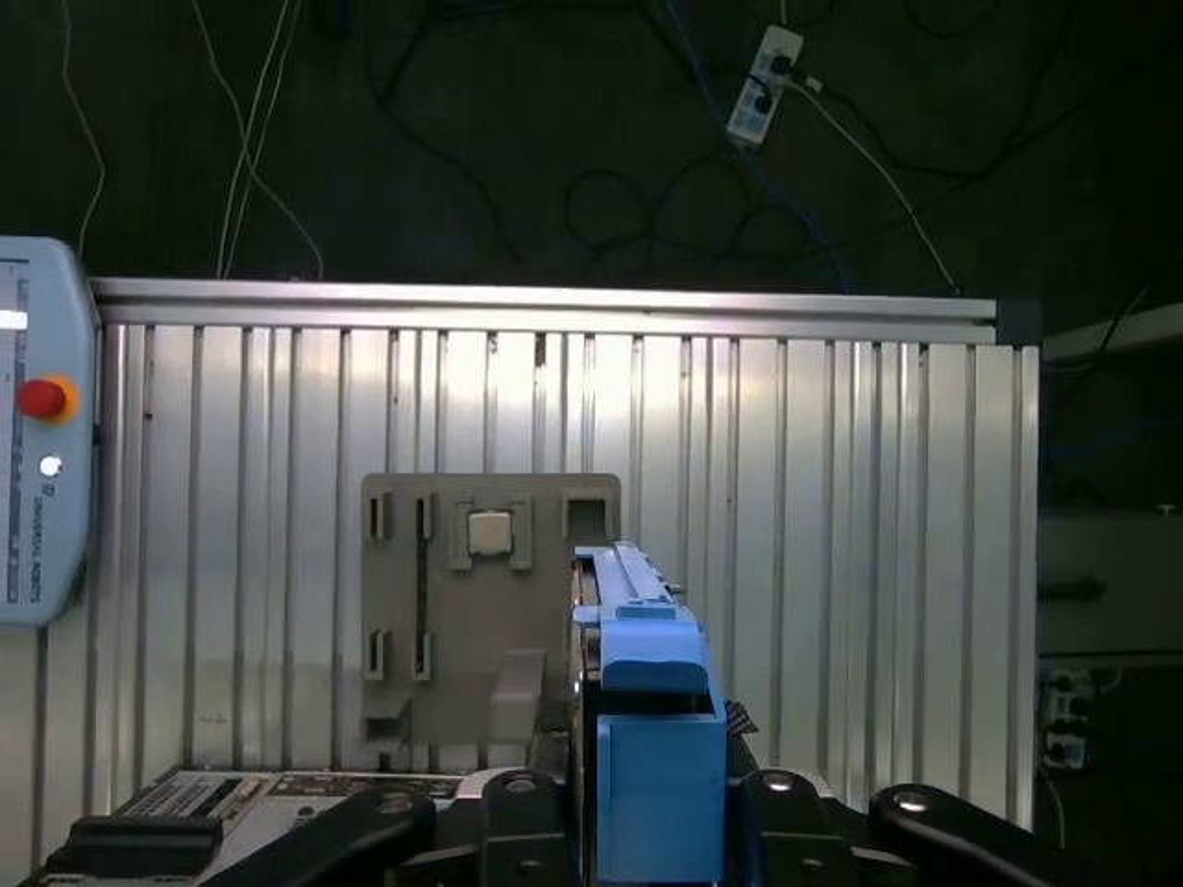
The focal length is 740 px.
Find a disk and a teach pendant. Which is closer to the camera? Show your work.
Disk: at (647, 690), depth: about 12.1 cm
Teach pendant: at (34, 446), depth: about 54.8 cm
Depths: 12.1 < 54.8
Closer: disk
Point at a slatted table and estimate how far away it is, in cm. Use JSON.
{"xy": [832, 557], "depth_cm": 60.1}
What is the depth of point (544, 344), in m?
0.600
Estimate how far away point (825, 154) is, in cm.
144.3
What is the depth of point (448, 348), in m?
0.598
